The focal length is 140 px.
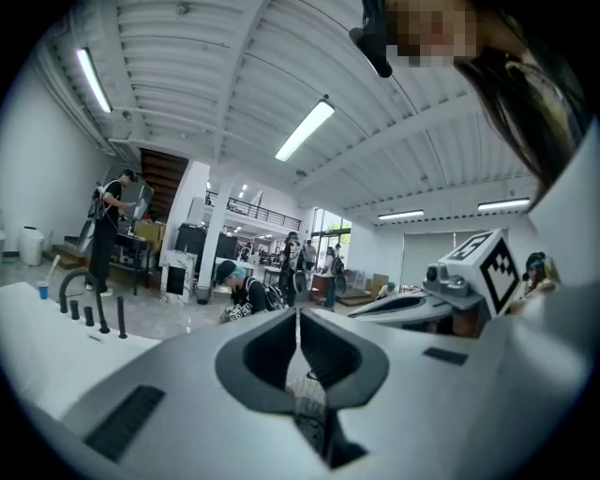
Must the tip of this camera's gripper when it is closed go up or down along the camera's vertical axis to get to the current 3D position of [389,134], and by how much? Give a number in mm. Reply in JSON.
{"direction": "up", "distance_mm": 1373}

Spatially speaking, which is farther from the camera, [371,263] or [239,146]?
[371,263]

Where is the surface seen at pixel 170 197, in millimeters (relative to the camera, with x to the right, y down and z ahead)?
(-3439, -1145, 2938)

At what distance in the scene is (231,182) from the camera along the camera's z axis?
257.3 centimetres

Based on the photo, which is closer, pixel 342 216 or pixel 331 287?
pixel 331 287

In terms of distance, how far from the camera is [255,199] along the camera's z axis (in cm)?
504.7

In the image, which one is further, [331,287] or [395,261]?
[395,261]

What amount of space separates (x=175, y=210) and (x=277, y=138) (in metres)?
2.34

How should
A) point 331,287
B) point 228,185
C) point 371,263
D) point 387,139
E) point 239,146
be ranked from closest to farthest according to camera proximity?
point 387,139, point 239,146, point 228,185, point 331,287, point 371,263

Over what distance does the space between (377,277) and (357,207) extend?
2711 mm

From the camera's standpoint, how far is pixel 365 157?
2.03 meters

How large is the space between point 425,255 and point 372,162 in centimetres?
367.7

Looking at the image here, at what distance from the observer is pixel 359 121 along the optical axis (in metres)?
1.39

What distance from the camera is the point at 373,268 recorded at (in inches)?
190.22

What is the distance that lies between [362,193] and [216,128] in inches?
126.92

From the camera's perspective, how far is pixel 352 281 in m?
5.27

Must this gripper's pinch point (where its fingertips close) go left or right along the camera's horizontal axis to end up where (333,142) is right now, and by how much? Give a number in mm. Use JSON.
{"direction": "right", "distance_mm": 523}

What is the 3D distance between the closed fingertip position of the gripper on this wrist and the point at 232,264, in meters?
1.29

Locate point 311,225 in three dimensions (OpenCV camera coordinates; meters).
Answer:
(0.550, -0.583, 5.667)

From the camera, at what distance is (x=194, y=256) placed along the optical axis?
2014 millimetres

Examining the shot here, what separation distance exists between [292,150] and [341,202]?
2519mm

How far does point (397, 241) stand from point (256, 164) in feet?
16.19

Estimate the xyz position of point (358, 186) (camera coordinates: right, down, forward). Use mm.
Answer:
(1348, -1201, 2894)

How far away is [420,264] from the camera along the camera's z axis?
370.3 cm

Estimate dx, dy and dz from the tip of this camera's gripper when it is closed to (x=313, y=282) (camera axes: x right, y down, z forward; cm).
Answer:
(40.6, 109.9, 356.4)

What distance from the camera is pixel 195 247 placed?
246.9cm

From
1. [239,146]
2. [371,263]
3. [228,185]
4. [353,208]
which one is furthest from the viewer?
[371,263]
